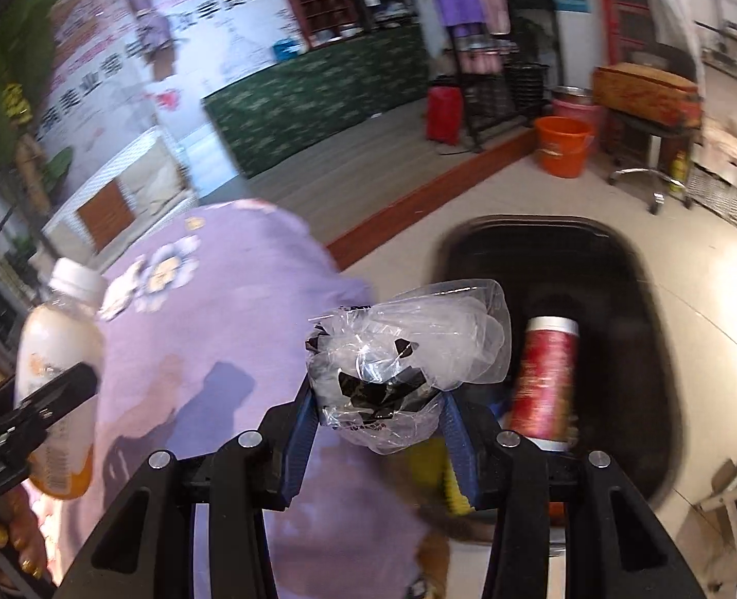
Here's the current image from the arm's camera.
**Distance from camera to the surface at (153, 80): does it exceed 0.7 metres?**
Yep.

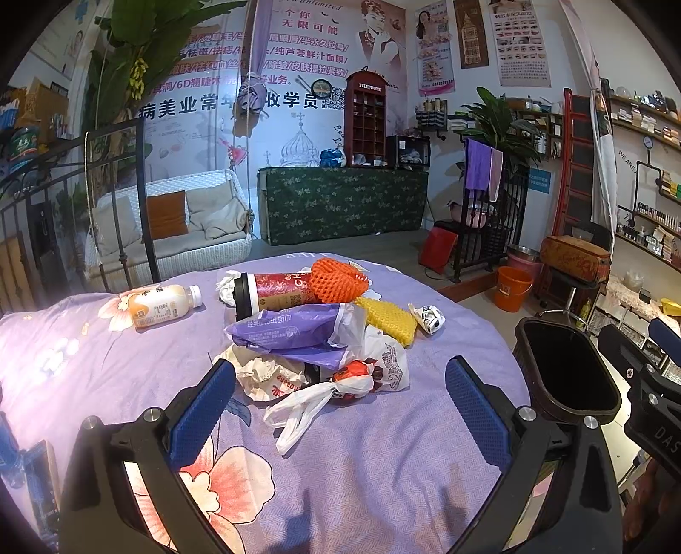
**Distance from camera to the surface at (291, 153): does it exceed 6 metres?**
Nope.

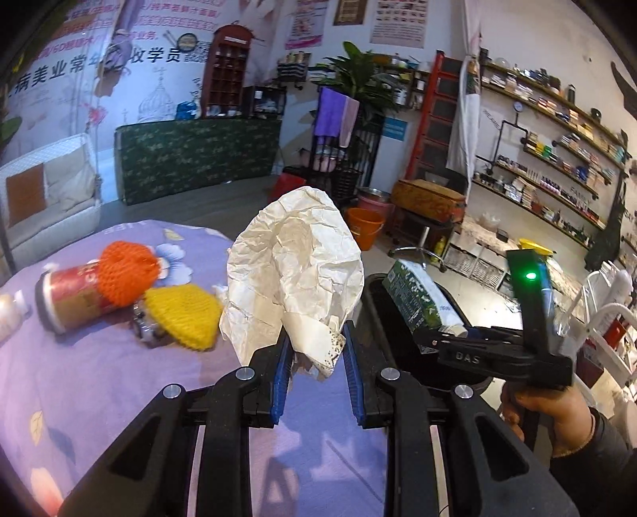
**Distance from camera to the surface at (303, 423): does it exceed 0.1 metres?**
Yep.

